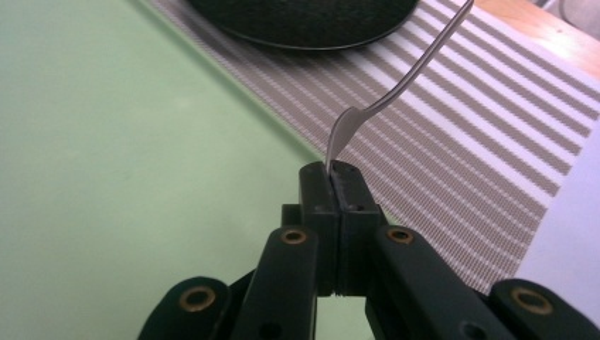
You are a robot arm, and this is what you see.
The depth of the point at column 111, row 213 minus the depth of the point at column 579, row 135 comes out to -6.0 centimeters.
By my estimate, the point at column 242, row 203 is 18.0 centimeters from the camera.
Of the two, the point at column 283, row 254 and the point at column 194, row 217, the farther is the point at column 194, row 217.
